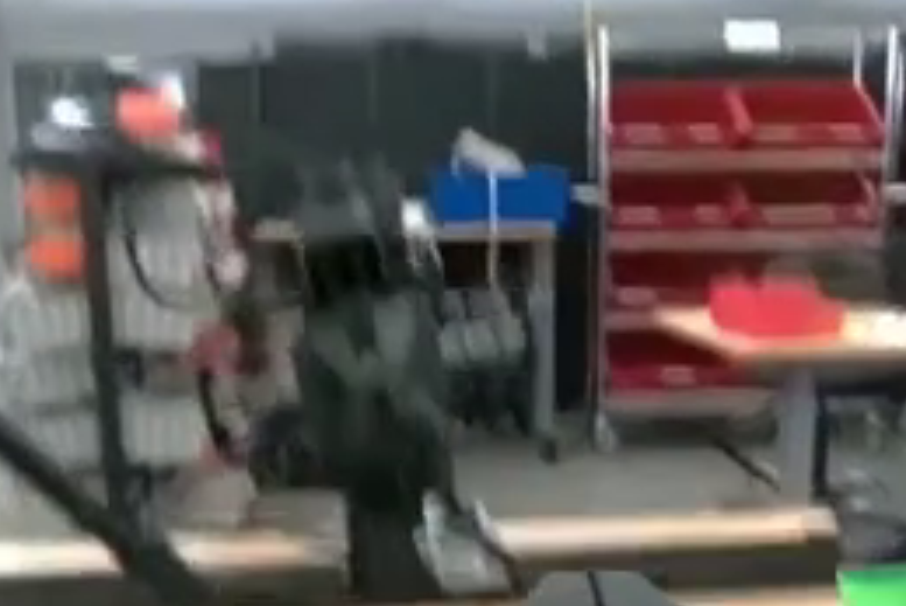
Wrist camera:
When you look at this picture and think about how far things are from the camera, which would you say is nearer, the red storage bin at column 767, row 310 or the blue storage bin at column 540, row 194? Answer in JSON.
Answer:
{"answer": "red storage bin"}
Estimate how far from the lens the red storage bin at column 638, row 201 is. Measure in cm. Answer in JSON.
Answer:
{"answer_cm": 465.2}
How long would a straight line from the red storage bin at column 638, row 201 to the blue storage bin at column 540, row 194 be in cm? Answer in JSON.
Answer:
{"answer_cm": 40.9}
